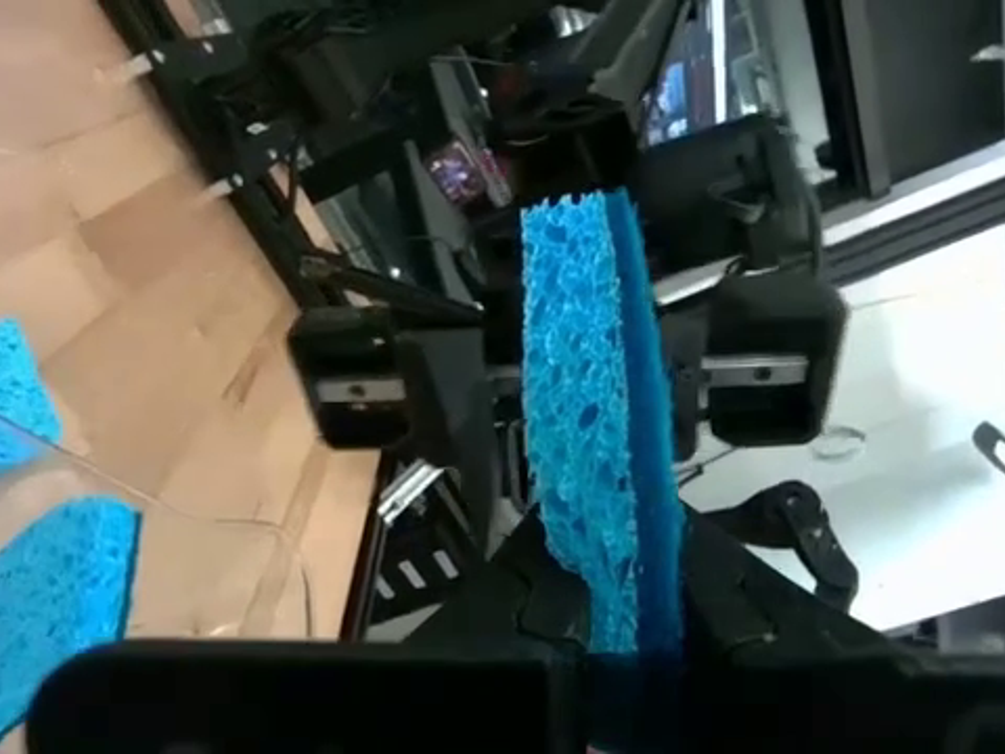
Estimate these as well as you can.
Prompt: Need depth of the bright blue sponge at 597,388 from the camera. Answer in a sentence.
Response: The distance from the camera to the bright blue sponge at 597,388 is 8.4 cm.

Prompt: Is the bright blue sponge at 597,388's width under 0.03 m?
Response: yes

